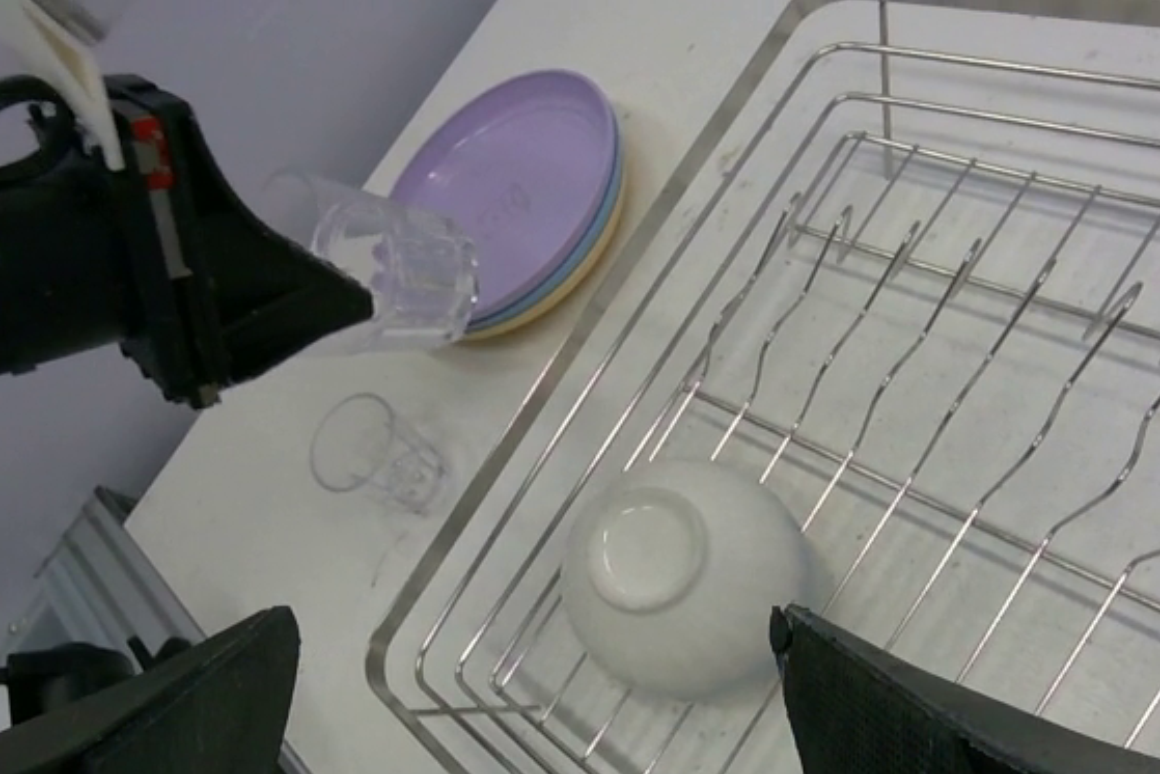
in the image, relative to the cup at x=366, y=445, is the white bowl at x=679, y=563 left or right?
right
Hey, quick question: would the cup at x=366, y=445 be narrow enough for the gripper if the fingers open to 4 centimeters? (Y/N)
N
Which is it for the white bowl at x=679, y=563 to reach the cup at x=366, y=445: farther from the camera, or closer to it?
farther
With the purple plate at x=517, y=164 as the fixed target, is the cup at x=366, y=445 moved down or up in the image?
up
To get to the purple plate at x=517, y=164, which way along the depth axis does the white bowl at x=679, y=563 move, closer to the camera or farther from it?
farther
In the image, to move the white bowl at x=679, y=563 to the purple plate at x=517, y=164, is the direction down or up?
up
